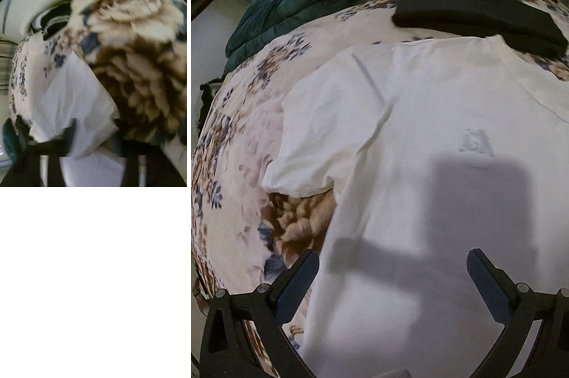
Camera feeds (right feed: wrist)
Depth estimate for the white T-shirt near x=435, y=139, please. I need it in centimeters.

Approximately 14.2 centimeters

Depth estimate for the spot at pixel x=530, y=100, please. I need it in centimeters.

Approximately 12.0 centimeters

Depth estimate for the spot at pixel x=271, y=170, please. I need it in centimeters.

Approximately 18.4 centimeters

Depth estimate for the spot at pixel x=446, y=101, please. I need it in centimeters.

Approximately 14.5 centimeters

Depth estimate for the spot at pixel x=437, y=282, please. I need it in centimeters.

Approximately 12.3 centimeters

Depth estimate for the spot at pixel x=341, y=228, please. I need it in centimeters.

Approximately 15.0 centimeters

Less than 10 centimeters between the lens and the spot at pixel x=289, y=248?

Nope

